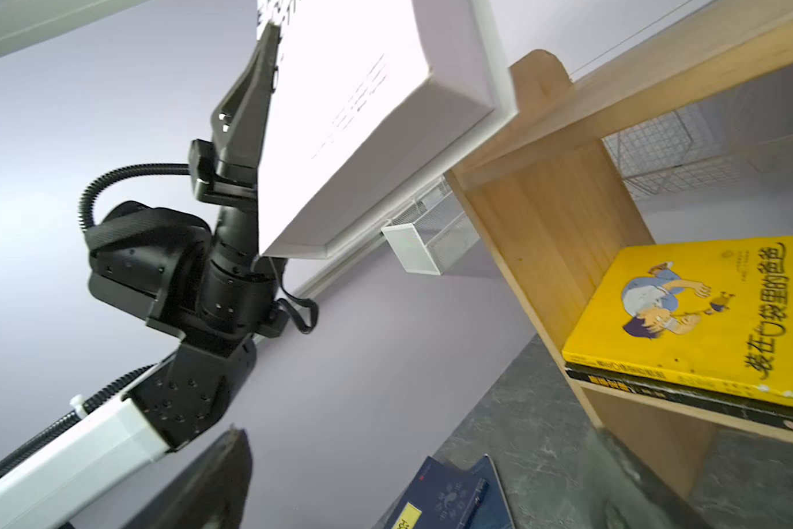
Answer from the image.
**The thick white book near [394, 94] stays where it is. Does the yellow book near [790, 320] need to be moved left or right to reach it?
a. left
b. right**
a. left

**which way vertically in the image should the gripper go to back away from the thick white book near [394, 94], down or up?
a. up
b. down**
b. down

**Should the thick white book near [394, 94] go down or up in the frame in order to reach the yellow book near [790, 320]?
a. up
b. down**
b. down

